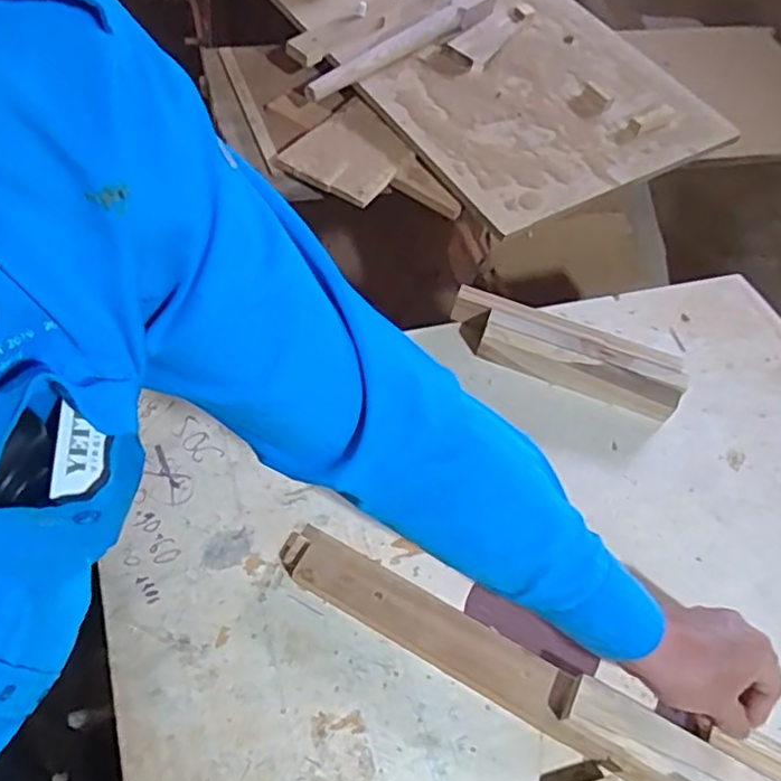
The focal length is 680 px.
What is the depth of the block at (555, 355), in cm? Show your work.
Edge pixels: (451, 312), (682, 395)
Physical size ≈ 26.9 cm
Size in the image = √((682 − 451)² + (395 − 312)²) = 245 px
Depth = focal length × physical size ÷ size in the image = 680 × 26.9 ÷ 245 = 74.7 cm
